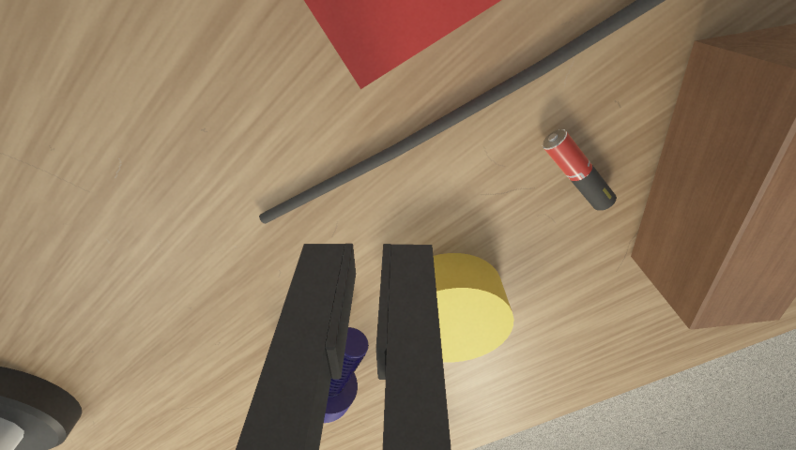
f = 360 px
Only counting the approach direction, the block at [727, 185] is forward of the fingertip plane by 27 mm.
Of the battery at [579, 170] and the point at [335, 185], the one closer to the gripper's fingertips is the point at [335, 185].
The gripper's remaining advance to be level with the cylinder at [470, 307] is 35 mm.
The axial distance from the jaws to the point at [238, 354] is 53 mm.
